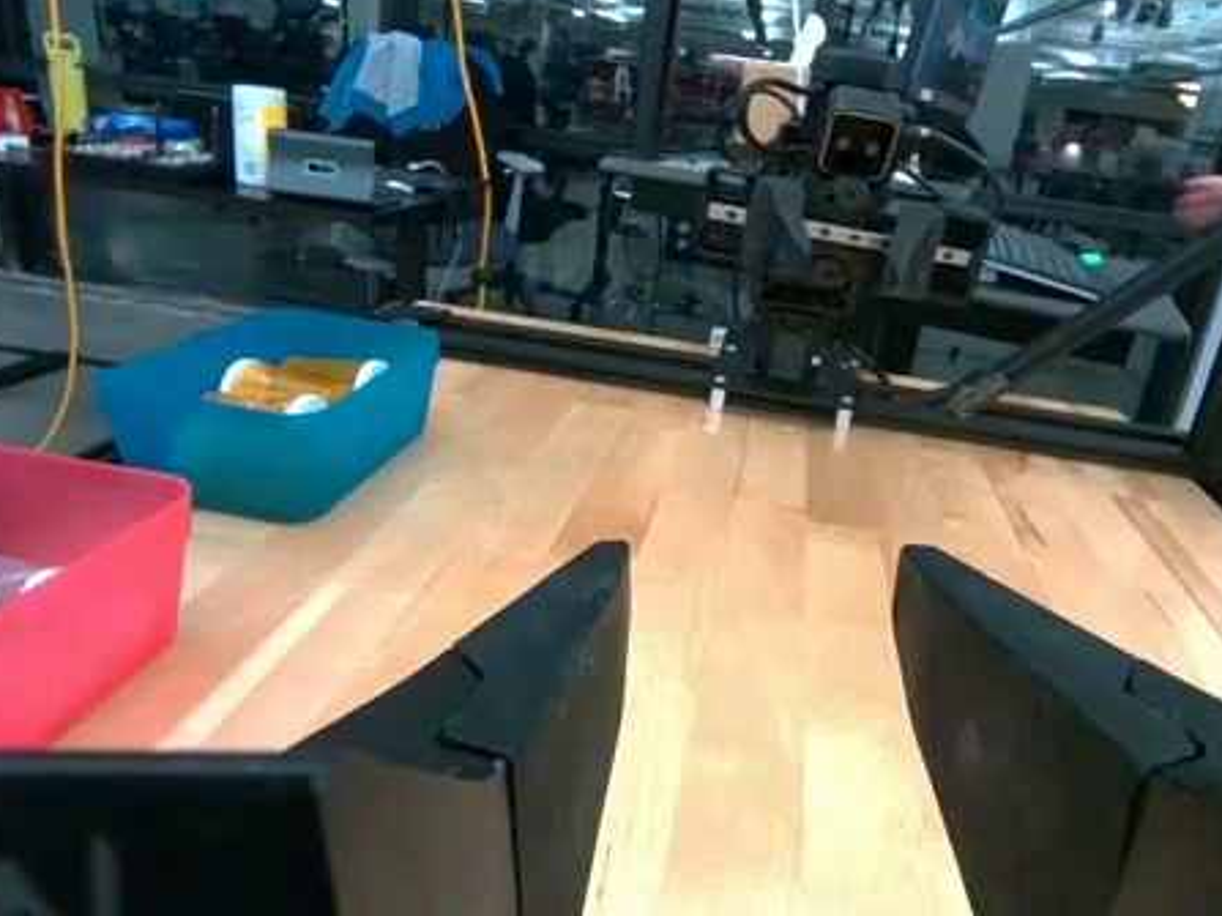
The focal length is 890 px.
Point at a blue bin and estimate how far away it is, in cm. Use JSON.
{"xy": [272, 466], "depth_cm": 47.4}
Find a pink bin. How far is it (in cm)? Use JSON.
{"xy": [15, 679], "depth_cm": 28.7}
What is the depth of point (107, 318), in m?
3.101
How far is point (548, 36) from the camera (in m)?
3.036
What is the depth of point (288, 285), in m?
3.175
